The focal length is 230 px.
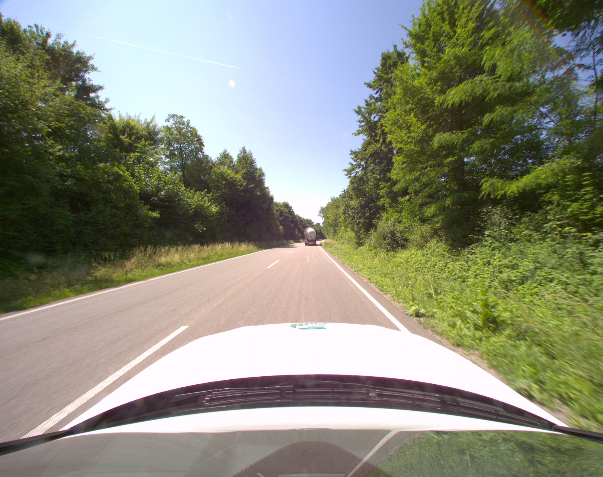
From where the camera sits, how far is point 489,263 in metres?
7.07

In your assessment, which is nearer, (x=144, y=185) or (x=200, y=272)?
(x=200, y=272)

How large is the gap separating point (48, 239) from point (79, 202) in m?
3.14

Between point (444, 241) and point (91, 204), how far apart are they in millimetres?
19327

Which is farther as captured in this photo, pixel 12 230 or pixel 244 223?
pixel 244 223

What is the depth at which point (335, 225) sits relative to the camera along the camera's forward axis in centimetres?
5248

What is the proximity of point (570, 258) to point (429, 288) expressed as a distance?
2855 millimetres

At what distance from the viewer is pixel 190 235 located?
2305 centimetres

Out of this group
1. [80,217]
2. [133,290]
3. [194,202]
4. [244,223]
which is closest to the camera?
[133,290]

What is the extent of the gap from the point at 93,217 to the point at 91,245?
1431mm

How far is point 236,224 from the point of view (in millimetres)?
35462

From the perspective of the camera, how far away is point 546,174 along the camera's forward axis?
6.12 meters

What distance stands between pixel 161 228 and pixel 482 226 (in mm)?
21470

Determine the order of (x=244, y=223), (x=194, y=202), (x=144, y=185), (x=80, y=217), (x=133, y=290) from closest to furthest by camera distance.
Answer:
(x=133, y=290) < (x=80, y=217) < (x=144, y=185) < (x=194, y=202) < (x=244, y=223)

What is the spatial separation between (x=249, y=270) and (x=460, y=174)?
1092 centimetres

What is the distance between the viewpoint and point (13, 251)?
8.85m

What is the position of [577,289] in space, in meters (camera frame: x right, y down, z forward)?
(5.32, 1.01, 4.41)

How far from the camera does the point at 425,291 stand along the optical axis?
596 centimetres

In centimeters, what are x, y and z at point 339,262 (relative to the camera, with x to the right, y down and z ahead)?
(214, 157, 1441)

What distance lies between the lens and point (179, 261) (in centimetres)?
1292

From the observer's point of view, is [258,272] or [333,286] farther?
[258,272]

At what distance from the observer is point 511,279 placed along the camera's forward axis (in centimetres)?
583

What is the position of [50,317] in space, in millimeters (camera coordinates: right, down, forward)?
(-5056, 1567, 4464)
